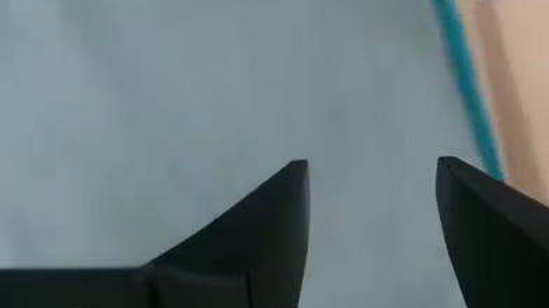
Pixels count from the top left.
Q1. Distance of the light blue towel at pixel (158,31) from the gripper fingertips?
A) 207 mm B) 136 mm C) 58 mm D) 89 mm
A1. D)

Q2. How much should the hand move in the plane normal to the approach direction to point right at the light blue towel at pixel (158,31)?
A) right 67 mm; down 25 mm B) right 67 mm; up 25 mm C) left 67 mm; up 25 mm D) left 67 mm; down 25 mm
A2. C)

